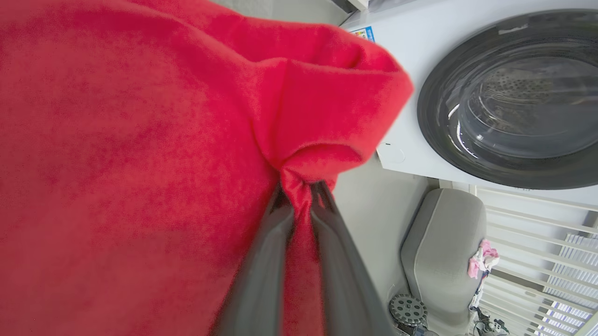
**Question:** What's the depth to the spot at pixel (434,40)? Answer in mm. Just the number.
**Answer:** 433

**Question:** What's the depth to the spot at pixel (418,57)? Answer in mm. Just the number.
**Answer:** 462

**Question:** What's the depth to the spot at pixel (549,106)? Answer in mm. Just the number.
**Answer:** 434

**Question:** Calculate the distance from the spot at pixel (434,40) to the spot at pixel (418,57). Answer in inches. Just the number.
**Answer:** 1.5

